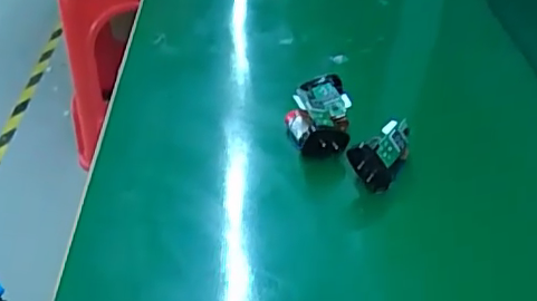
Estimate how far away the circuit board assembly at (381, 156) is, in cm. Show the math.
Edge pixels: (352, 169), (409, 129)
Real size ≈ 4.4 cm
Apparent size = √((409 − 352)² + (169 − 129)²) = 70 px
Focal length ≈ 640 px
Depth = focal length × real size / apparent size = 640 × 4.4 / 70 = 40.2 cm
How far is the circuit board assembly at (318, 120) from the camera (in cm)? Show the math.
Edge pixels: (322, 75), (322, 157)
Real size ≈ 5.8 cm
Apparent size = 157 − 75 = 82 px
Depth = focal length × real size / apparent size = 640 × 5.8 / 82 = 45.3 cm
